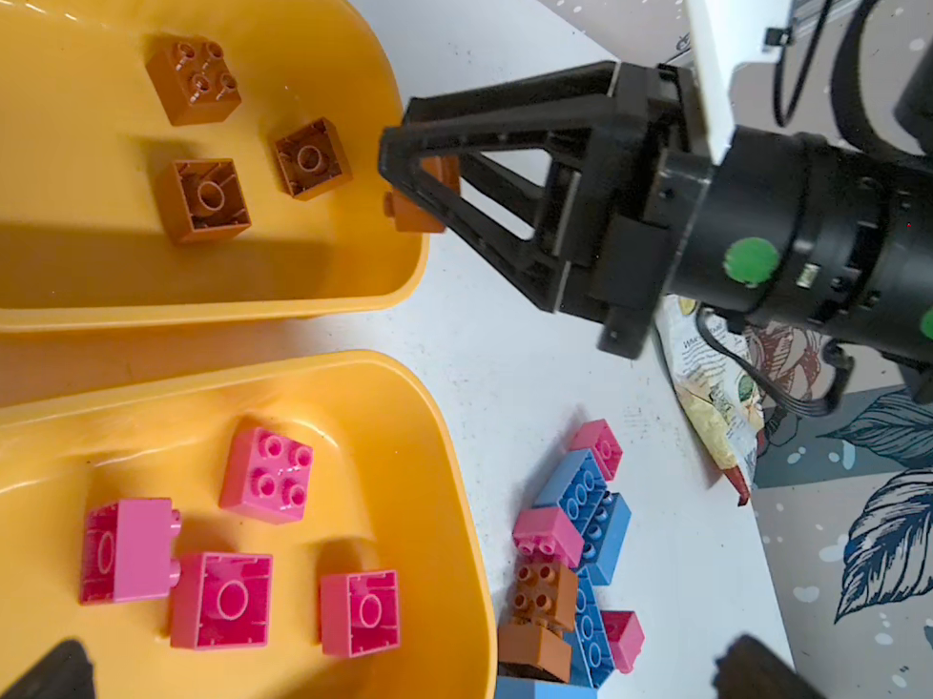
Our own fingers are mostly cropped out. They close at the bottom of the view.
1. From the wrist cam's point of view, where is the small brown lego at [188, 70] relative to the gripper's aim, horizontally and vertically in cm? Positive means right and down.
-10.2, -4.2
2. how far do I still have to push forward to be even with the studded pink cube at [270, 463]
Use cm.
15.9
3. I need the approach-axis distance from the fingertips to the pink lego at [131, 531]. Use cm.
10.2
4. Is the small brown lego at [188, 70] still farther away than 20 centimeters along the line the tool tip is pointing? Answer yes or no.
Yes.
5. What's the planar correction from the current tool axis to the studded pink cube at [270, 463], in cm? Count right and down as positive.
-5.8, 9.8
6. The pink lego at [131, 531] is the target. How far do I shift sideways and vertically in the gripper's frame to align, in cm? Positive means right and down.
-9.3, 7.8
